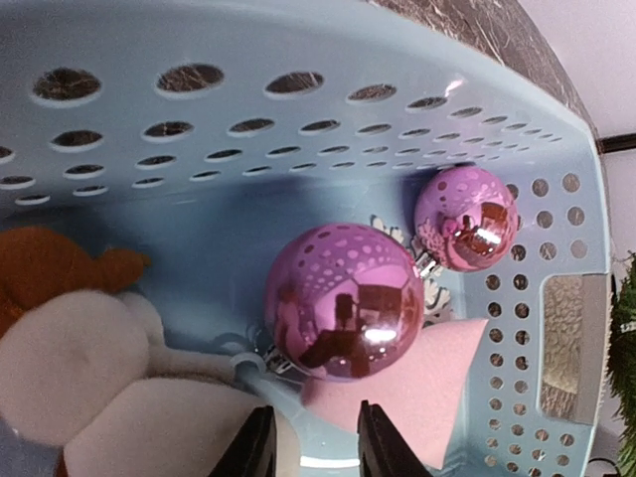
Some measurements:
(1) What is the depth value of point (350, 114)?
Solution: Point (350, 114) lies at roughly 6.1 centimetres from the camera.
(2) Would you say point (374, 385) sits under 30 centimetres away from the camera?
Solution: Yes
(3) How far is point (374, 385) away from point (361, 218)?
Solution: The distance separating point (374, 385) and point (361, 218) is roughly 6.7 centimetres.
